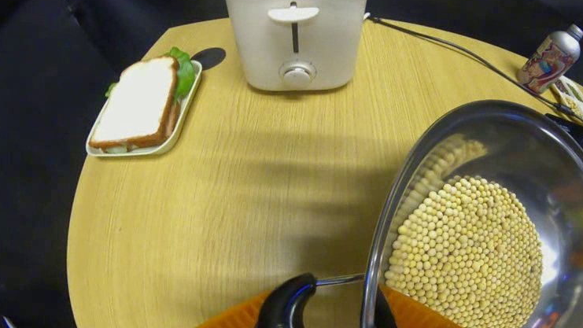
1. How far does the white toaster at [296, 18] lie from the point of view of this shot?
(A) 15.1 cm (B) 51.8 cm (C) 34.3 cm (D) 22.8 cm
A
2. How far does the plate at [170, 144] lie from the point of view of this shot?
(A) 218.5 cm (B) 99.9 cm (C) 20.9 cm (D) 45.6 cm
C
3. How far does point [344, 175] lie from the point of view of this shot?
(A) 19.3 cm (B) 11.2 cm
A
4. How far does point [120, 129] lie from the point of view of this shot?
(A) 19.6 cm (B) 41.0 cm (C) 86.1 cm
A
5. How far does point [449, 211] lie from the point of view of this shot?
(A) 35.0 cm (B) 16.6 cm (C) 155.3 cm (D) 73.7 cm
B
